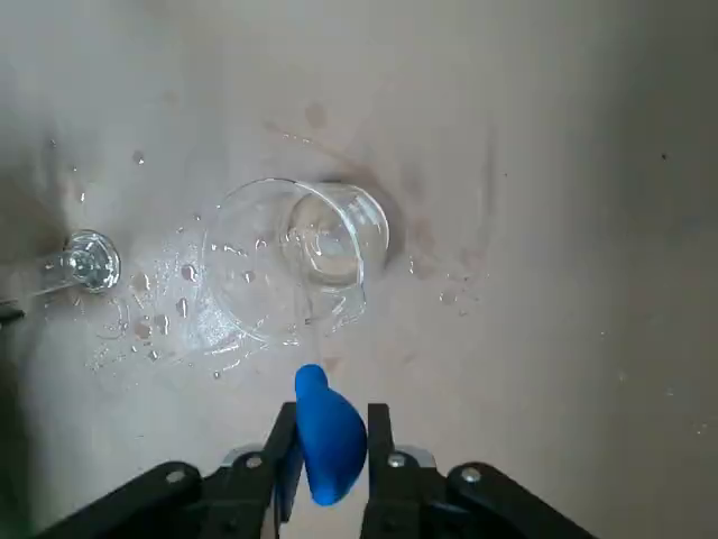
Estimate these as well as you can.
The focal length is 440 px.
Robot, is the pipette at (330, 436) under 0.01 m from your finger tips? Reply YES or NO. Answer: NO
